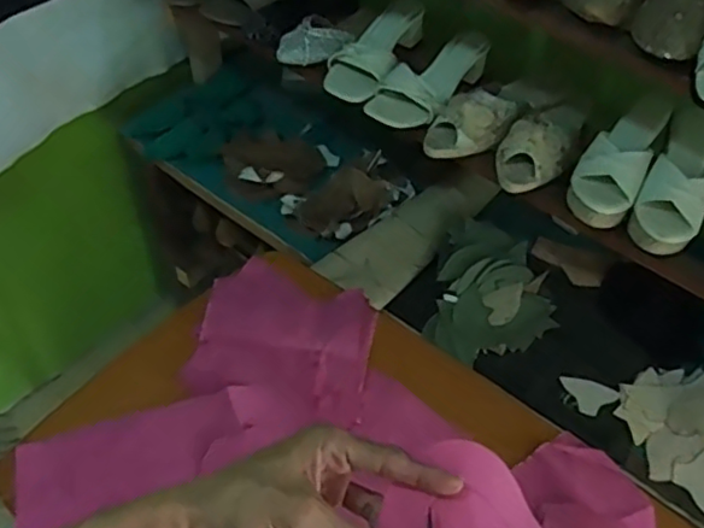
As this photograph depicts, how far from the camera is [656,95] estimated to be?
3.070 feet

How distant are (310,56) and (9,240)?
707 mm

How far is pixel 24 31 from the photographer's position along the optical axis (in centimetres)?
112.6

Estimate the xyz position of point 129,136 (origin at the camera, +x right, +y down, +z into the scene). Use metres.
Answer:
(-0.413, -0.237, 1.312)

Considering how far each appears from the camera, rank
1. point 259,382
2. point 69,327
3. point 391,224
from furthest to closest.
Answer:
point 69,327, point 391,224, point 259,382

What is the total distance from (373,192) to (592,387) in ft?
1.534

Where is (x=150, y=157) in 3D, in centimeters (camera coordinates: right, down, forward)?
(-36.7, -19.4, 128.2)

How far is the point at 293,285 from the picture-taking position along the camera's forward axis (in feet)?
3.150

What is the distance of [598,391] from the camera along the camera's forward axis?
99.9 cm

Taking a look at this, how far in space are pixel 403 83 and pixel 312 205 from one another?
0.290 meters

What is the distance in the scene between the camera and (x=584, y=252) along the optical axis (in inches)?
47.16

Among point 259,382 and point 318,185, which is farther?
point 318,185

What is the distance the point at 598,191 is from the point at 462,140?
19.1 centimetres

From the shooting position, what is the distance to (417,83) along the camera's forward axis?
3.223 ft

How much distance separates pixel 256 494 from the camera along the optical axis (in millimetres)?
386

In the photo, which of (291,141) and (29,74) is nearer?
(29,74)

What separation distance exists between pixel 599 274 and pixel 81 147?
37.93 inches

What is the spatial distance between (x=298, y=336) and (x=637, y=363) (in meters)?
0.503

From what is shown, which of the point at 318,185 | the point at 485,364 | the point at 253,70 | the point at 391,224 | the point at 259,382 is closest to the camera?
the point at 259,382

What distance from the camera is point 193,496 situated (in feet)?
1.315

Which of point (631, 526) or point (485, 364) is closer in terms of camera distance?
point (631, 526)

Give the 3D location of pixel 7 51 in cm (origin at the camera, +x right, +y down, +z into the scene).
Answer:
(-54.3, -33.6, 112.1)

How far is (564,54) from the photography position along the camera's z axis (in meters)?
1.140
